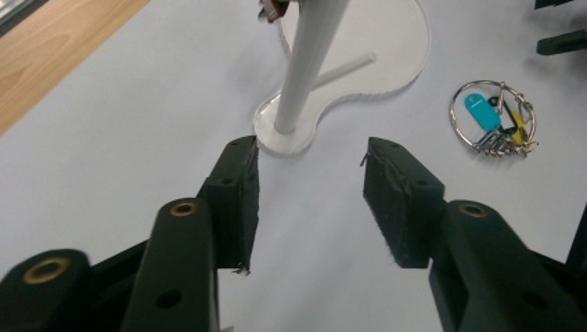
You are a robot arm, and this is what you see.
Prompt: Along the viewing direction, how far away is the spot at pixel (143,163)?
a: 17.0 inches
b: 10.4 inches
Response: b

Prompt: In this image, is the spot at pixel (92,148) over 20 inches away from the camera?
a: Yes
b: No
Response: b

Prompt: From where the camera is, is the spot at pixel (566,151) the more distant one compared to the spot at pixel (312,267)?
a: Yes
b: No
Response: a

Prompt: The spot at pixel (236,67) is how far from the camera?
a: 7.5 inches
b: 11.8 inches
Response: b

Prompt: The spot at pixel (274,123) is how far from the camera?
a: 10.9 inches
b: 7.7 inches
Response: a

